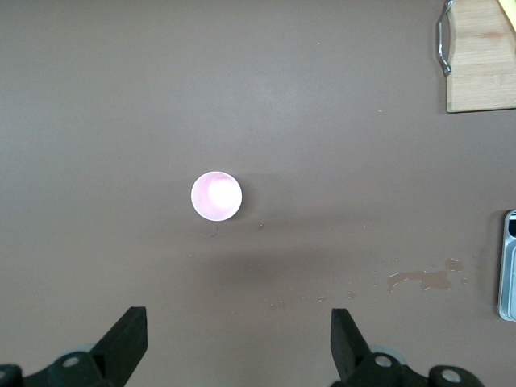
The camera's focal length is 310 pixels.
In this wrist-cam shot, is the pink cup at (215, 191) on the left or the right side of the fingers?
Left.
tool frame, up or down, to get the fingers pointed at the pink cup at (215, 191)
Go up.
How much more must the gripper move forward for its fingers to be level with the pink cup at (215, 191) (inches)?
It's 15.2 in.
